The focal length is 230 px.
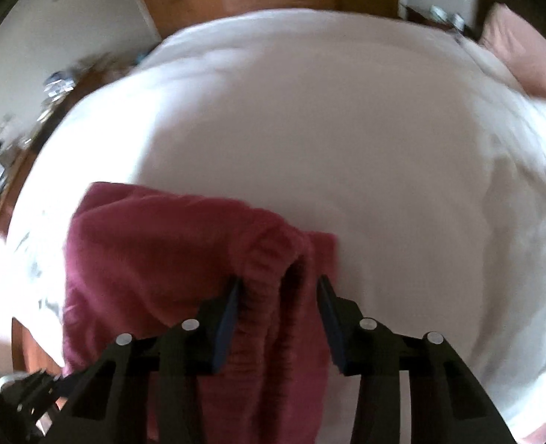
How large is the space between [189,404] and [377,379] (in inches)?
2.18

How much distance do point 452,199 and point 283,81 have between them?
0.288m

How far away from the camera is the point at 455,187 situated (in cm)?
19.2

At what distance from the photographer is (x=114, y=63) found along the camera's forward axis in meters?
1.731

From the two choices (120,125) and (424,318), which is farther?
(120,125)

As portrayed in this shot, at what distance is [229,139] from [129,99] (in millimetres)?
351

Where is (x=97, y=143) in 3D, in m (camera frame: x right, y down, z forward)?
(-0.379, -0.171, 0.361)

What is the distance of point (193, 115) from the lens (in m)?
0.311

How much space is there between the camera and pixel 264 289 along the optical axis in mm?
129

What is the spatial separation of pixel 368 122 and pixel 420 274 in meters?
0.187

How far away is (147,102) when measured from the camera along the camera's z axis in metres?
0.364

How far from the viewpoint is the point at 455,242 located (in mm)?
176

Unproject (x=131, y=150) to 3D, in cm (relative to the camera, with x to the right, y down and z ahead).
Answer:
(-23.9, -12.1, 31.8)

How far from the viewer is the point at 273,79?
0.313 metres

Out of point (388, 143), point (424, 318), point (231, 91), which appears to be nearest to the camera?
point (424, 318)

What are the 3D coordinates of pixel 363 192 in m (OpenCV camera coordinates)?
(0.092, -0.031, 0.218)

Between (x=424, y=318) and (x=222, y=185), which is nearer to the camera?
(x=424, y=318)

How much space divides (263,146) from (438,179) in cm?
20.6

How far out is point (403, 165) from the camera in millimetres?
216

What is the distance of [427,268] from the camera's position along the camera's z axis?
17.4cm

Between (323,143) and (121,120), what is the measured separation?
0.411 metres

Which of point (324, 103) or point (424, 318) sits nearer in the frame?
point (424, 318)

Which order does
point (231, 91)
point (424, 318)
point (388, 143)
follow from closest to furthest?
point (424, 318)
point (388, 143)
point (231, 91)
